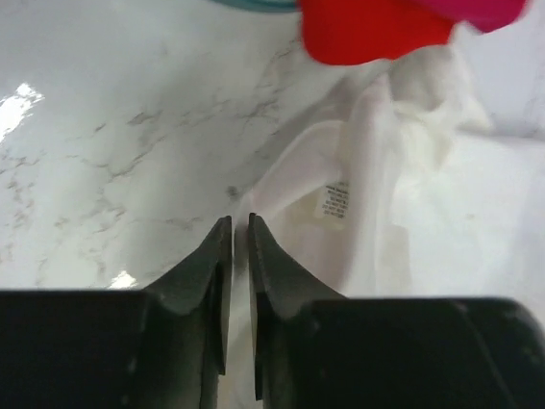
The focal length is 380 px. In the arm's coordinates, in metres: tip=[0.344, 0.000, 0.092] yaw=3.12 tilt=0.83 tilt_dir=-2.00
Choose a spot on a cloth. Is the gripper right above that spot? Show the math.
Cloth: at (358, 21)
Going straight down, the gripper lands at: (183, 194)
Offset right in the image ≈ 0.041 m
Offset up in the image ≈ 0.078 m
Image right, in the arm's axes = (cos(yaw), sin(yaw)) = (cos(3.12), sin(3.12)) = (-1.000, 0.022)
Image up, in the arm's axes = (-sin(yaw), cos(yaw)) = (-0.022, -1.000)
Move = offset right × image right + offset up × image up = 0.041 × (-1.000, 0.022) + 0.078 × (-0.022, -1.000) = (-0.043, -0.077) m
New position = tip + move = (0.344, 0.000) + (-0.043, -0.077) = (0.301, -0.077) m
Length of the move = √((-0.043)² + (-0.077)²) = 0.088 m
Lined up (within 0.02 m)? 0.088 ≥ 0.02, so no
